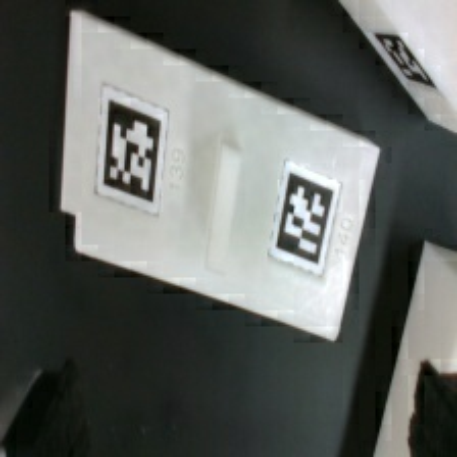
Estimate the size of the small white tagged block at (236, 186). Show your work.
Real size: about 12.3 cm
Endpoints: (67, 127), (359, 229)
Size in the image = sqrt((359 - 67)^2 + (229 - 127)^2) = 309 px
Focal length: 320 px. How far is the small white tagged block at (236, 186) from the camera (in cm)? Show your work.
Distance from the camera = focal length * real size / size in the image = 320 * 12.3 / 309 = 12.7 cm
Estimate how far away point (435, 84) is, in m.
0.119
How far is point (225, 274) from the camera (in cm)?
14.2
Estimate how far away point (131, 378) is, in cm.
16.2
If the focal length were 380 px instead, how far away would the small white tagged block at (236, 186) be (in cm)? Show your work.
Distance from the camera = focal length * real size / size in the image = 380 * 12.3 / 309 = 15.1 cm
